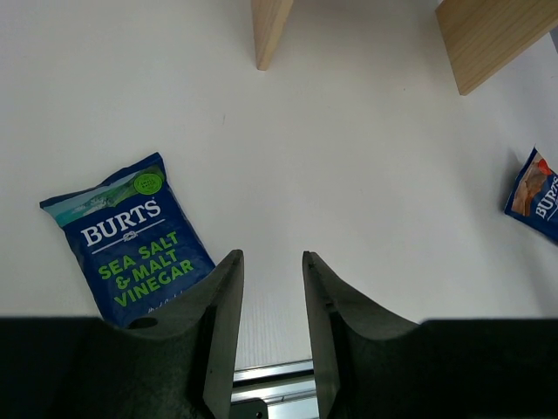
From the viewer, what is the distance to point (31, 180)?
373mm

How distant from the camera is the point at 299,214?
45.5 cm

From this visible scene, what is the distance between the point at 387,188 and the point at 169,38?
383mm

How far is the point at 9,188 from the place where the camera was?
1.194 feet

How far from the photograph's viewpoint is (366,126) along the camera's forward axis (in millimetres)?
534

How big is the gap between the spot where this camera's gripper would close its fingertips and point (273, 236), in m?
0.29

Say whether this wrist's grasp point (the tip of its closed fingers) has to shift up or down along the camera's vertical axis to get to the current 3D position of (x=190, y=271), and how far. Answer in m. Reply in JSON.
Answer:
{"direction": "down", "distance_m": 0.043}

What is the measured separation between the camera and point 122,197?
367mm

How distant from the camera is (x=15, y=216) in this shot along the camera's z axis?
0.36 metres

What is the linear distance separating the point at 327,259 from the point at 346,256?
1.15 inches

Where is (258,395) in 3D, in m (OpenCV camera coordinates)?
(-0.024, 0.202, 0.372)

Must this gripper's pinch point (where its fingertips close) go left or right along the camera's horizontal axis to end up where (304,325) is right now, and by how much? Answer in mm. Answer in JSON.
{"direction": "right", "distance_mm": 32}

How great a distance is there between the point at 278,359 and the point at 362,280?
15.0 cm

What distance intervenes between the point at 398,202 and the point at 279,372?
0.959 ft

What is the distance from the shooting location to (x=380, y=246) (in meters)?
0.48

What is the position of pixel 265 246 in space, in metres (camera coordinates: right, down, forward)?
(-0.019, 0.043, 0.429)

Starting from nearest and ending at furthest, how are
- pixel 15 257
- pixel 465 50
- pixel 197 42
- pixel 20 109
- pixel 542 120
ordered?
pixel 15 257
pixel 20 109
pixel 197 42
pixel 465 50
pixel 542 120

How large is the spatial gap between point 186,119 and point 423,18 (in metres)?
0.52

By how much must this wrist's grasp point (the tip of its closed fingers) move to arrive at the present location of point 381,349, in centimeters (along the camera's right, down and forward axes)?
(1.6, -0.1, -10.3)

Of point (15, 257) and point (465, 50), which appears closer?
point (15, 257)

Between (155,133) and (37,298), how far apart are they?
0.738 feet

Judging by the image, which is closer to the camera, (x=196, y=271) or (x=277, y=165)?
(x=196, y=271)

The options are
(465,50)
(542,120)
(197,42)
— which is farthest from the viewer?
(542,120)

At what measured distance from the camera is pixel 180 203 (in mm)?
413

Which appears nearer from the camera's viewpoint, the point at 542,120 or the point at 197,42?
the point at 197,42

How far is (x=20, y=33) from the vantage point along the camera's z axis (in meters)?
0.42

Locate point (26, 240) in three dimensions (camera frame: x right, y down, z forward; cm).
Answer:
(-26.8, 2.9, 35.5)
